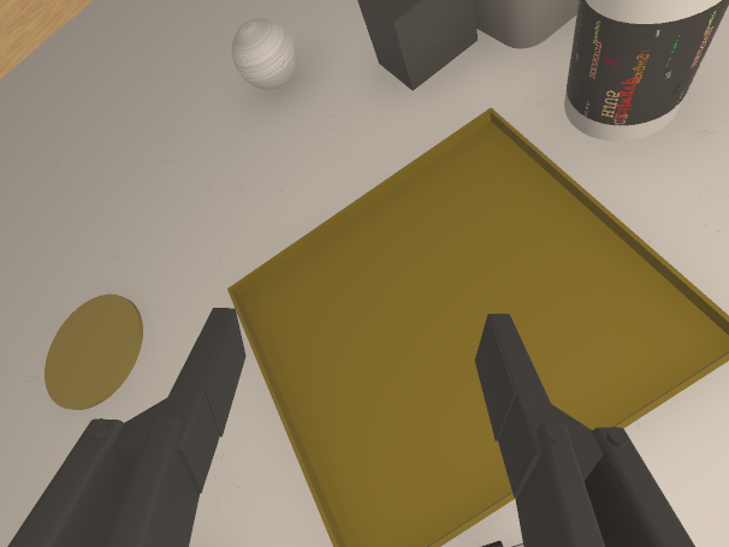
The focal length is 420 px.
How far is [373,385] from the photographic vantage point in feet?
0.84

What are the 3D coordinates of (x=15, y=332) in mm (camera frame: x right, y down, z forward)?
(-314, 53, 380)

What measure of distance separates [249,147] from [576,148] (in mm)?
267

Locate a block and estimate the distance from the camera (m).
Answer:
(419, 25), 0.301 m

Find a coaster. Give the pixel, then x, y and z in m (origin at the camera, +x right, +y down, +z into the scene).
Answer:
(93, 352), at (-0.216, 0.063, 0.336)

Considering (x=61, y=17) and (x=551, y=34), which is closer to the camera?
(x=551, y=34)

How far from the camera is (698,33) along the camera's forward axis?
202 mm

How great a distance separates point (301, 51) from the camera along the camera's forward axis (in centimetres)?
40.8

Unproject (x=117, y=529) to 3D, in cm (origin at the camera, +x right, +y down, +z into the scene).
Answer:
(-4.8, 5.0, 8.3)

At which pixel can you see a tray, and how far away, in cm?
(415, 316), 26.5 cm

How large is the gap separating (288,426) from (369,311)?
0.09 meters

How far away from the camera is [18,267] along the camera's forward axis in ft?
1.36

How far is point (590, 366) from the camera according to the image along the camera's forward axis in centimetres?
22.4

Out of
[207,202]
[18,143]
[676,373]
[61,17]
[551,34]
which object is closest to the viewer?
[676,373]

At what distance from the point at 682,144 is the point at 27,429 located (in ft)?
1.67

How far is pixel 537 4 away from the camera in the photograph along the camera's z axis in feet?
0.96

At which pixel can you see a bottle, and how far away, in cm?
[639, 52], 21.1 cm

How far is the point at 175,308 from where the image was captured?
1.092ft

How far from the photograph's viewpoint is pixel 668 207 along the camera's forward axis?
24.5 centimetres

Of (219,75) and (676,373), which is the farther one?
(219,75)

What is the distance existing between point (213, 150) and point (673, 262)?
1.205 ft
